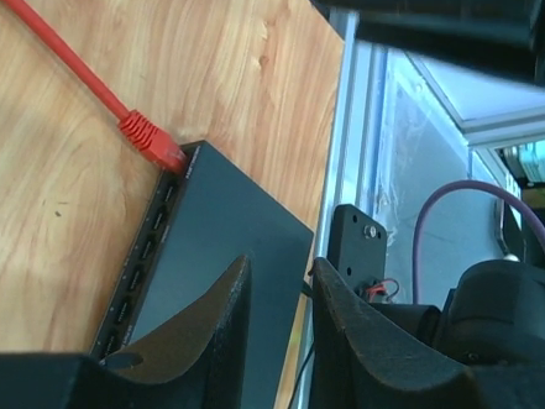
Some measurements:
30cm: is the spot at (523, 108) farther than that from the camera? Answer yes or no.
Yes
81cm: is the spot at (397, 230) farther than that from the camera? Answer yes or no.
No
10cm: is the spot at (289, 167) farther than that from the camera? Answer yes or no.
Yes
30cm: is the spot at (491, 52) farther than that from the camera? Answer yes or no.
No
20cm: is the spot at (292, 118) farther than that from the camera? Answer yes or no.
Yes
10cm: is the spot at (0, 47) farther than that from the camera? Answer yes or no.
Yes
